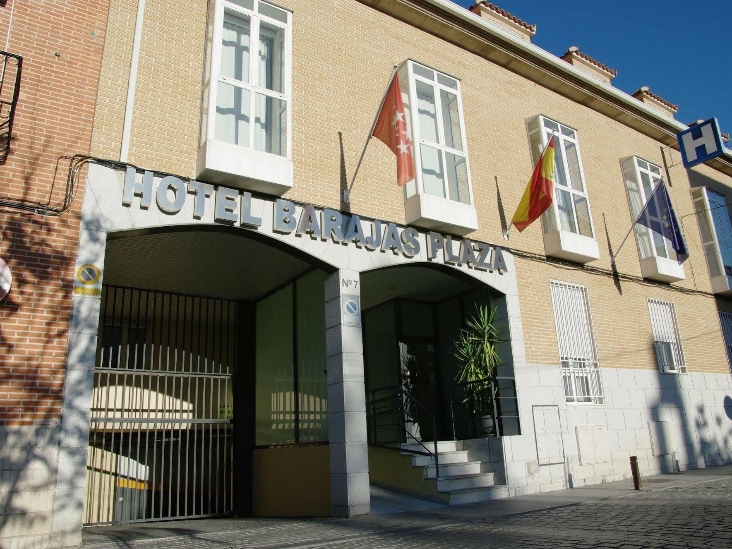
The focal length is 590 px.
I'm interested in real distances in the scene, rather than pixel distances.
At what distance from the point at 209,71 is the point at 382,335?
6.72 m

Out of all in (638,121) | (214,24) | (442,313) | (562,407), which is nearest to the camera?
(214,24)

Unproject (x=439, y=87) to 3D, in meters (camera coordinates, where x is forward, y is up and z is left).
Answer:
(11.15, 3.55, -1.39)

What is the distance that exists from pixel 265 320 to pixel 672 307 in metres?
9.68

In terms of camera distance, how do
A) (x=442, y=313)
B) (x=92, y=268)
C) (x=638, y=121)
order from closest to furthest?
(x=92, y=268) < (x=442, y=313) < (x=638, y=121)

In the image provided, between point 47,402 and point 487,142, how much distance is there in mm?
9157

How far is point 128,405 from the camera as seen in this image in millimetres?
11677

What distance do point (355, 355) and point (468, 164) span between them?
447cm

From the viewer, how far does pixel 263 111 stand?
8867mm

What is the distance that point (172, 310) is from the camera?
467 inches

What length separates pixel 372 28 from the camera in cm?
1110

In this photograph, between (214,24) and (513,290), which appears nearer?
(214,24)

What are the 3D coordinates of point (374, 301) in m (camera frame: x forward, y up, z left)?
(12.87, -0.59, -0.18)

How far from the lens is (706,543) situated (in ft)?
16.6

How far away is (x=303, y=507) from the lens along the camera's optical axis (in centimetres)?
936

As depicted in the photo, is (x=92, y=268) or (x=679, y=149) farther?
(x=679, y=149)

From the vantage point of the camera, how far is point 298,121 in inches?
370

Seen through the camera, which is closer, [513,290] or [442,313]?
[513,290]

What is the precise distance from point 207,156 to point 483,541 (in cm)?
566

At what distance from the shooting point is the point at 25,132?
7000mm

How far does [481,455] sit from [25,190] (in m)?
7.80

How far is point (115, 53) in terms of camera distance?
8.01 meters

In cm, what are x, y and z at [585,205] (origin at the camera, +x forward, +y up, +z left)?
(1284, 150, -477)
